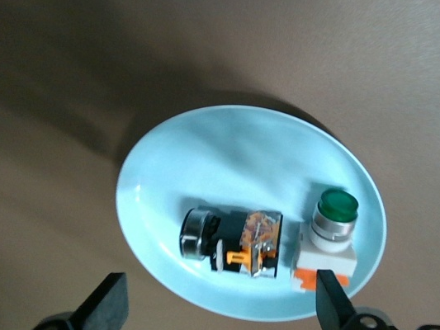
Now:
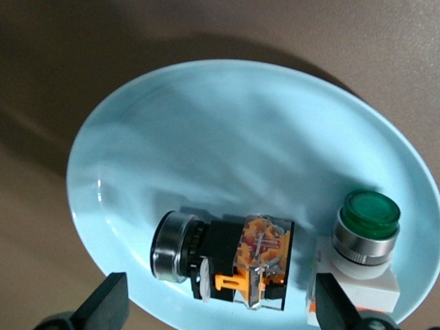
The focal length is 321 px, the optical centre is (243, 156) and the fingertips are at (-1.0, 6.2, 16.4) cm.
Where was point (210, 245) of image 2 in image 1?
[222, 230]
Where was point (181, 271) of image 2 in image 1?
[202, 251]
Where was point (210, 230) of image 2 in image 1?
[221, 222]
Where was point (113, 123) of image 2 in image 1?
[153, 146]
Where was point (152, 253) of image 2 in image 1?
[181, 239]
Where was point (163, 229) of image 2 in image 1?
[188, 222]
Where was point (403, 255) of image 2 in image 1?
[361, 236]
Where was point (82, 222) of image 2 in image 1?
[124, 217]
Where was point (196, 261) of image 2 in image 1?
[213, 242]
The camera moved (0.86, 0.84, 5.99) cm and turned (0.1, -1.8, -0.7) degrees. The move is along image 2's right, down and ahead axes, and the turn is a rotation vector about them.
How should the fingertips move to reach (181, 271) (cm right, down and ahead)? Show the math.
Match in image 1: (202, 251)
Lens distortion: small
With the camera's turn undone = (202, 251) rotated by (-0.1, 1.8, 0.7) degrees = (211, 251)
Disparity in x = 211 - 181 = 30 px
Pixels from centre = 211 - 243 = -32 px
Depth = (focal length × move right - pixels from centre × move ahead) / disparity = (321 × 0.86 - (-32) × 5.99) / 30 = (276.06 - (-191.68)) / 30 = 467.74 / 30 = 15.6 cm
Right of the camera = (x - centre x) × depth / focal length = (181 - 243) × 15.6 / 321 = -3.0 cm
Down from the camera = (y - centre y) × depth / focal length = (271 - 156) × 15.6 / 321 = 5.6 cm
Offset = (right, down, depth) - fingertips = (-3.0, 5.6, 15.6) - (-1.0, 6.2, 16.4) = (-2.0, -0.6, -0.8) cm
Is that point where the fingertips would close? maybe
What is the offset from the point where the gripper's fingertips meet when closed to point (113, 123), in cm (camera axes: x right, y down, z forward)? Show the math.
Match in image 1: (153, 146)
Lens distortion: small
With the camera's turn undone = (153, 146) rotated by (-0.1, 1.8, 0.7) degrees = (164, 146)
Disparity in x = 164 - 113 = 51 px
Pixels from centre = 164 - 243 = -79 px
Depth = (focal length × move right - pixels from centre × move ahead) / disparity = (321 × 0.86 - (-79) × 5.99) / 51 = (276.06 - (-473.21)) / 51 = 749.27 / 51 = 14.7 cm
Right of the camera = (x - centre x) × depth / focal length = (113 - 243) × 14.7 / 321 = -6.0 cm
Down from the camera = (y - centre y) × depth / focal length = (123 - 156) × 14.7 / 321 = -1.5 cm
Offset = (right, down, depth) - fingertips = (-6.0, -1.5, 14.7) - (-1.0, 6.2, 16.4) = (-5.0, -7.7, -1.7) cm
Is that point where the fingertips would close? no
